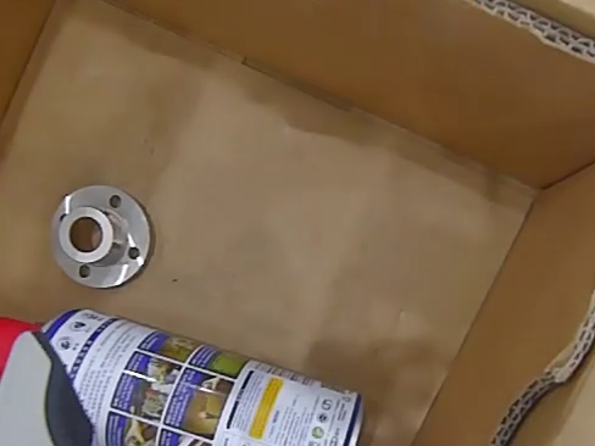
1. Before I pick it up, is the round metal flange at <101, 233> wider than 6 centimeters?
No.
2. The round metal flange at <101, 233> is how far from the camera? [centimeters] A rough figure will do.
31 centimeters.
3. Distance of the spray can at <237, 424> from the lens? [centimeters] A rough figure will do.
26 centimeters.
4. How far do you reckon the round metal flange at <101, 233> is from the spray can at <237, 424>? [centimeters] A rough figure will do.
14 centimeters.
